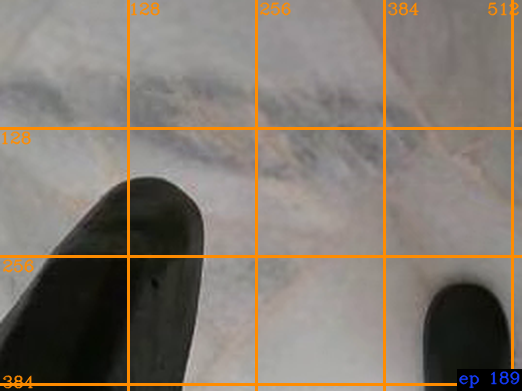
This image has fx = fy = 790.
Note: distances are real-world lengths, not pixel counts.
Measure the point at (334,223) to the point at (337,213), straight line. Estimated: 0.008m.
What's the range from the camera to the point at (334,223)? I'd say 0.670m.
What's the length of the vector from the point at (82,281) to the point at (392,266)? Roughly 0.600m.
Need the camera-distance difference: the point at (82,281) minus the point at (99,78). Looks like -0.638m.
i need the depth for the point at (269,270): Its depth is about 0.681m.
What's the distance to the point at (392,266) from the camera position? Approximately 0.660m.
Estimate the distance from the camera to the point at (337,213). Roughly 0.670m.
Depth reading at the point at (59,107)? I'd estimate 0.720m.
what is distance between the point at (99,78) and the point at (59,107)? It's about 0.044m.
